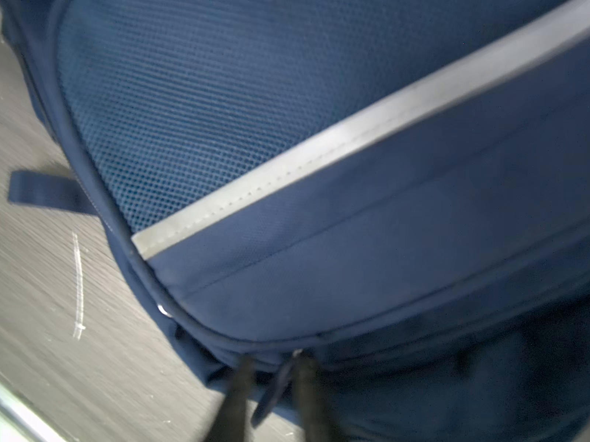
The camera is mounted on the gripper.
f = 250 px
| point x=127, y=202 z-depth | 0.08 m |
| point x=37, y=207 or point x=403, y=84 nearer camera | point x=403, y=84 |
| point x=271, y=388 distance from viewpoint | 0.10 m |
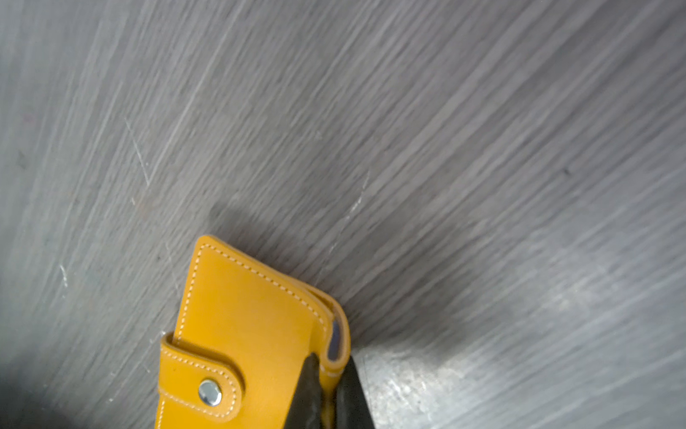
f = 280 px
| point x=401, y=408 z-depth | 0.10 m |
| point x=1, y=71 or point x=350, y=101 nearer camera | point x=350, y=101 |
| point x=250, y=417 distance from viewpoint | 0.10 m |
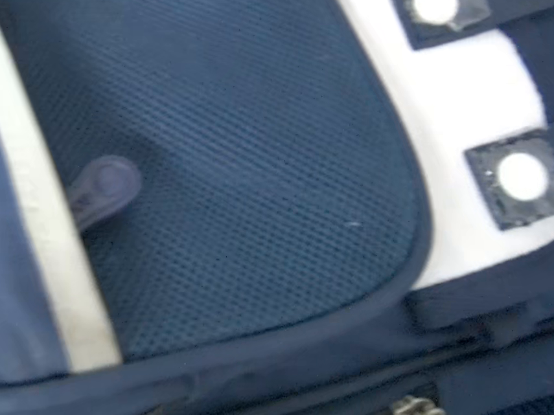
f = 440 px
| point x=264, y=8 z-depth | 0.13 m |
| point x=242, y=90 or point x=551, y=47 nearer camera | point x=242, y=90 |
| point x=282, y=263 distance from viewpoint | 0.11 m |
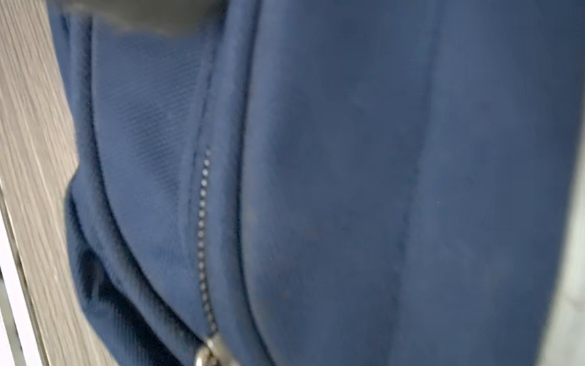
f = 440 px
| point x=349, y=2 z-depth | 0.06 m |
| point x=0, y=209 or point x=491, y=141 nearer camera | point x=491, y=141 |
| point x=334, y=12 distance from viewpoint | 0.06 m |
